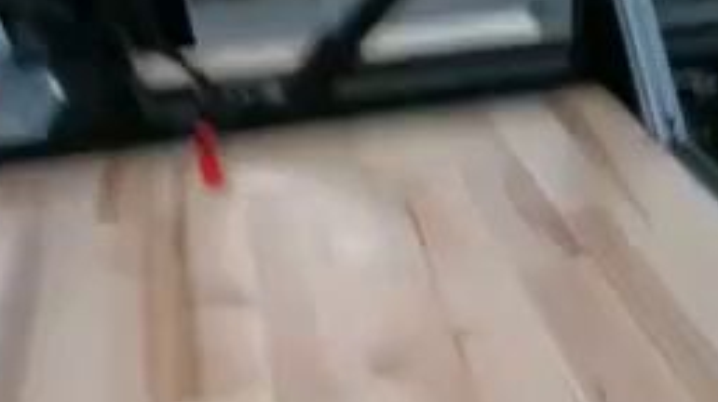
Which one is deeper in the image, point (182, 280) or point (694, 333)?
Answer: point (182, 280)
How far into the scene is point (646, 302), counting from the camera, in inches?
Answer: 17 in
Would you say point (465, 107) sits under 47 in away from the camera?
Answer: yes
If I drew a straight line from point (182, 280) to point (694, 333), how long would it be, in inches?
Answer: 11 in
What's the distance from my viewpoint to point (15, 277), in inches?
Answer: 21 in
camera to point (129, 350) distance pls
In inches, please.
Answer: 18 in
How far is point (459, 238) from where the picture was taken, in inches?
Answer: 20 in
